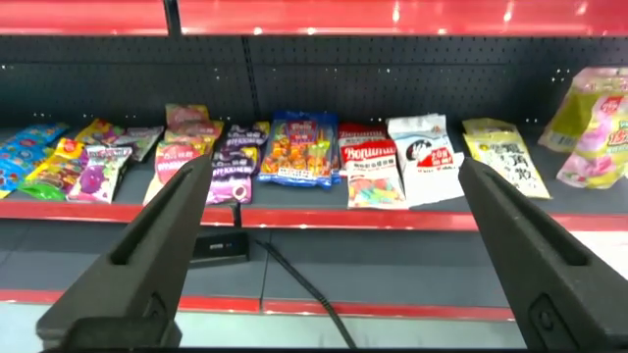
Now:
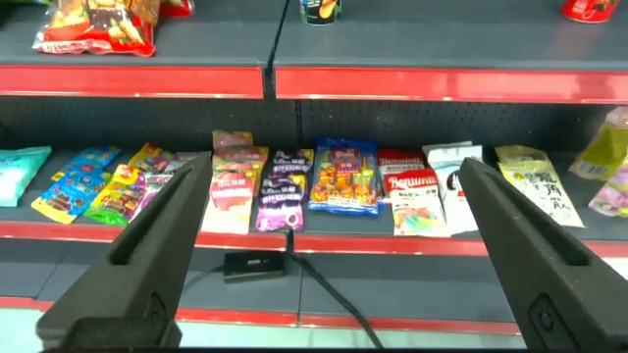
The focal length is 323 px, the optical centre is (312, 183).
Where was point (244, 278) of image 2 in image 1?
[206, 264]
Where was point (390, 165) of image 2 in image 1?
[349, 137]
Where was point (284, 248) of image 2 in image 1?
[231, 223]
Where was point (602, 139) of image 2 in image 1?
[570, 107]
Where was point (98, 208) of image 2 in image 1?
[33, 182]
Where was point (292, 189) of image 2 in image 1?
[244, 162]
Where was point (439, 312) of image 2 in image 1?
[408, 296]
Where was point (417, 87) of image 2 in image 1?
[337, 18]
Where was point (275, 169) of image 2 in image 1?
[228, 142]
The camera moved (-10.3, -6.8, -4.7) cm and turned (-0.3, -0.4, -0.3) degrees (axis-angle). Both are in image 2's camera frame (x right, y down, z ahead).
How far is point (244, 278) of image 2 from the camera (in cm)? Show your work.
Match in image 1: (206, 264)
Lens distortion: small
Corrected for the turn = (206, 264) rotated by (0.3, 0.4, 0.3) degrees = (208, 261)
Shift in x = 208 - 244 = -36 px
Pixels from centre = 208 - 312 = -104 px
Depth = (focal length * move right - pixels from centre * move ahead) / shift = (323 * (-10.3) - (-104) * (-4.7)) / (-36) = (-3326.9 - 488.8) / (-36) = -3815.7 / (-36) = 106.0 cm
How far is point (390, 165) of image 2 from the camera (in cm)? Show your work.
Match in image 1: (349, 137)
Lens distortion: small
Corrected for the turn = (349, 137) rotated by (0.3, 0.4, 0.3) degrees = (352, 135)
Shift in x = 352 - 390 = -38 px
Pixels from centre = 352 - 312 = 40 px
Depth = (focal length * move right - pixels from centre * move ahead) / shift = (323 * (-10.3) - 40 * (-4.7)) / (-38) = (-3326.9 - (-188)) / (-38) = -3138.9 / (-38) = 82.6 cm
